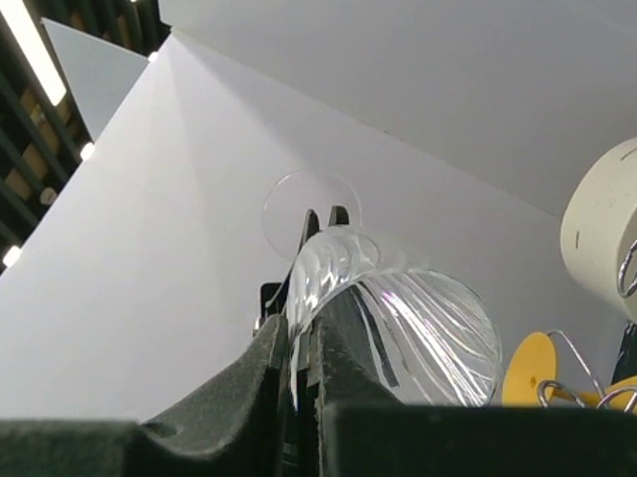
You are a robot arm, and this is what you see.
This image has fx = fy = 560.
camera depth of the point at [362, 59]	874 mm
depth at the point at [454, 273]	934 mm
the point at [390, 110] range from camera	949 mm
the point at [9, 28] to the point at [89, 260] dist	1784 mm
